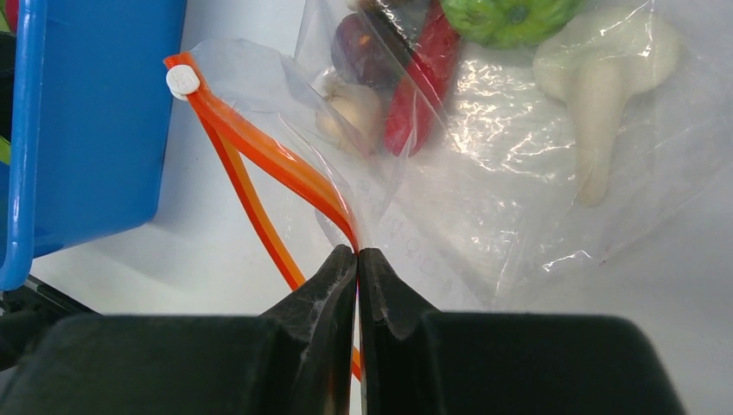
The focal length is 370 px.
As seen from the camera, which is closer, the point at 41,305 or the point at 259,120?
the point at 259,120

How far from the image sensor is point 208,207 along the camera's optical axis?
34.7 centimetres

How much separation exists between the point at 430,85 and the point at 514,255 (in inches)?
4.76

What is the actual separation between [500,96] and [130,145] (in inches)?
11.90

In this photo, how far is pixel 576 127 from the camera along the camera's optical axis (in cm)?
21.3

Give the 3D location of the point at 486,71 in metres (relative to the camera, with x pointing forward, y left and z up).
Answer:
(0.233, -0.077, 0.084)

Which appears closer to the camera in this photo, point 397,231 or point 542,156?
point 542,156

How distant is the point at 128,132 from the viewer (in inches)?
12.38

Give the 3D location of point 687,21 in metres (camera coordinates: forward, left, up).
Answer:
(0.190, -0.167, 0.095)

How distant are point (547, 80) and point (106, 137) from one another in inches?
12.80

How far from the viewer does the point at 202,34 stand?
0.335m

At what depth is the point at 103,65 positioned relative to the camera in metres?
0.277

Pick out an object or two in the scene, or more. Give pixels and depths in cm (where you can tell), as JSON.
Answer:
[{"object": "green bumpy ball", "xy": [510, 17], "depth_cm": 18.7}, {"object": "white mushroom", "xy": [601, 78], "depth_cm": 20.2}, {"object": "white slider", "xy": [182, 80]}]

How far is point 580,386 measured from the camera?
0.097 feet

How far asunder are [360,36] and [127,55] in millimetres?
193

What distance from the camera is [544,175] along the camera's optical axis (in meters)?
0.226

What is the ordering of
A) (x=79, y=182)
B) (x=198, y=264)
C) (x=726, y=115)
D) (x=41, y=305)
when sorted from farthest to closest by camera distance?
(x=41, y=305) > (x=198, y=264) > (x=79, y=182) > (x=726, y=115)

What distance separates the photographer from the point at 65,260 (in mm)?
461
